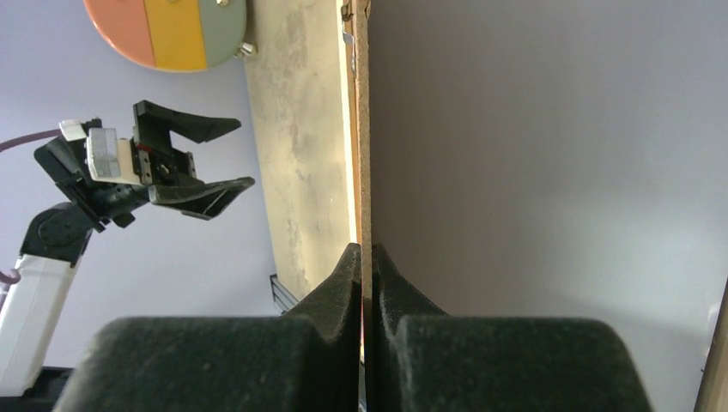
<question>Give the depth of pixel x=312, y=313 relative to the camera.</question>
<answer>80 mm</answer>
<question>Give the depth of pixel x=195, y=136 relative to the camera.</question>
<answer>517 mm</answer>
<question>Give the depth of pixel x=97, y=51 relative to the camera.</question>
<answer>717 mm</answer>
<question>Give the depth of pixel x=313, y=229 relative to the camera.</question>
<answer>591 mm</answer>
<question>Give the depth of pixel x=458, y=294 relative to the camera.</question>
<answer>297 mm</answer>
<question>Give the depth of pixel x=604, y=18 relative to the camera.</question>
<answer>173 mm</answer>
